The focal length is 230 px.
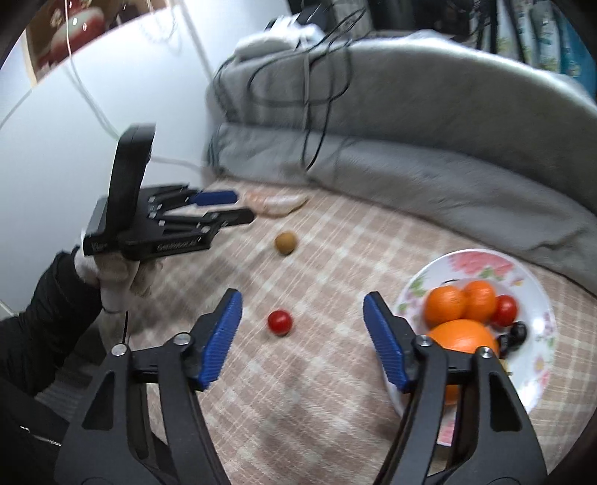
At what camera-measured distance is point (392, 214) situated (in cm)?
27.7

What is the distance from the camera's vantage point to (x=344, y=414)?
0.481ft

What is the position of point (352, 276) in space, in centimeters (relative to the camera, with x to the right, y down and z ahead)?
(5.5, 4.3, 23.7)

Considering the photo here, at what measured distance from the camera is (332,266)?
0.251 meters

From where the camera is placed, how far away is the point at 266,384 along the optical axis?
179 millimetres

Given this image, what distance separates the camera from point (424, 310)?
16.5cm

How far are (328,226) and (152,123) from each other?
35.6 centimetres

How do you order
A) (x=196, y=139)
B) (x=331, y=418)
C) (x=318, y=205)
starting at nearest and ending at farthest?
(x=331, y=418) < (x=318, y=205) < (x=196, y=139)

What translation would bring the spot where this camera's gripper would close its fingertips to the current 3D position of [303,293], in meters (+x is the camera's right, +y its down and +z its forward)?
(0.002, 0.025, 0.109)

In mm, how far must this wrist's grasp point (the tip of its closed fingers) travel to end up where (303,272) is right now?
126

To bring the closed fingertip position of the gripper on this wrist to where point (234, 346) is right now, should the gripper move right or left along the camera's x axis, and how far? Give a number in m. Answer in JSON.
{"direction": "left", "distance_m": 0.069}

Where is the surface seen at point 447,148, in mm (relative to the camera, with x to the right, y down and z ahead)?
(177, -105, 222)

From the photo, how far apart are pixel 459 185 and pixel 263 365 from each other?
27.9 cm

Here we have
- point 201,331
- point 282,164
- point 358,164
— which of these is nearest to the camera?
point 201,331

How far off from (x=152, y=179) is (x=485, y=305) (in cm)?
50.6

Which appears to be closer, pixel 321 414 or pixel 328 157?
pixel 321 414

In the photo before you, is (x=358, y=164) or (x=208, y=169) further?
(x=208, y=169)

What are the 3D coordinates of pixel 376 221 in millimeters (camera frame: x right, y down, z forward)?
(94, -18, 276)

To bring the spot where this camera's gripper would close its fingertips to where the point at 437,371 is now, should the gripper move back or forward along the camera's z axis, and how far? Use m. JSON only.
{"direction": "back", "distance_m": 0.075}

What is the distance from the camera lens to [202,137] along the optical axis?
40.9 centimetres

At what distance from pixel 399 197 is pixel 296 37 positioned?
0.979 feet

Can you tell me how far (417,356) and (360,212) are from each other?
0.788 ft

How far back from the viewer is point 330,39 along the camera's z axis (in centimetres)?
22.2

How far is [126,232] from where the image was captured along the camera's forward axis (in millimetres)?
150

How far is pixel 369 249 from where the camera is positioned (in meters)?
0.253

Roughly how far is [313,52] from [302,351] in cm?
35.0

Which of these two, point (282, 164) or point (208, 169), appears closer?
point (282, 164)
